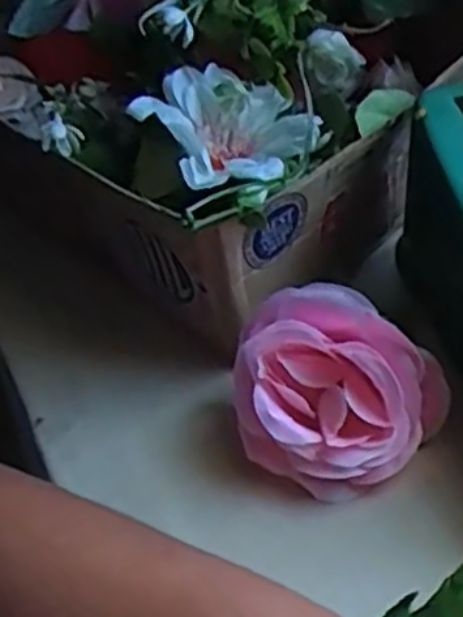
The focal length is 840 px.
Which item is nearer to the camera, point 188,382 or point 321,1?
point 188,382

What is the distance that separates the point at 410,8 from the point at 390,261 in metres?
0.148

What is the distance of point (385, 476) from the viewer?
0.355 meters

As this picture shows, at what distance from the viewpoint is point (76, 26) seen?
0.527 meters

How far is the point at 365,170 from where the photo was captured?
416 mm

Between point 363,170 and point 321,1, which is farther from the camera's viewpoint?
point 321,1

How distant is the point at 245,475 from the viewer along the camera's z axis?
1.228 ft

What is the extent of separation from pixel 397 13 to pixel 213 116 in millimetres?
138

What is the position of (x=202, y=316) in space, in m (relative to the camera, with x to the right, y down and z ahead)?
(-0.013, 0.004, 0.413)

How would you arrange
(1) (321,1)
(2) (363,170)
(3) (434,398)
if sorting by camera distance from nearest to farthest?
(3) (434,398) → (2) (363,170) → (1) (321,1)

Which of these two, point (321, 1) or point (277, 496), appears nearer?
point (277, 496)

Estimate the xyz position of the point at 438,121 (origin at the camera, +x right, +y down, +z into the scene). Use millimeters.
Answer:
(94, -85, 377)

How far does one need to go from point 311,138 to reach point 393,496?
173 mm

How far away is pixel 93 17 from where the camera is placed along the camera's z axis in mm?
523

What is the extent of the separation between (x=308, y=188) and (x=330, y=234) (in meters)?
0.046

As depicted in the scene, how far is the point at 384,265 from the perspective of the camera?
46.6 centimetres

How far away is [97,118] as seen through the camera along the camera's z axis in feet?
1.590

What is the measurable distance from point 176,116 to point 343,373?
0.148 m

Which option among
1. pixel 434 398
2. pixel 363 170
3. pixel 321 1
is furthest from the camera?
pixel 321 1

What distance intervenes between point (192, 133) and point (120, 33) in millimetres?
128

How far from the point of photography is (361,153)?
0.398 metres

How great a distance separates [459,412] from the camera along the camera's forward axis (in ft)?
1.196

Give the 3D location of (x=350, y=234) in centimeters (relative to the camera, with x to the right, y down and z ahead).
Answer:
(6.2, -3.9, 43.8)
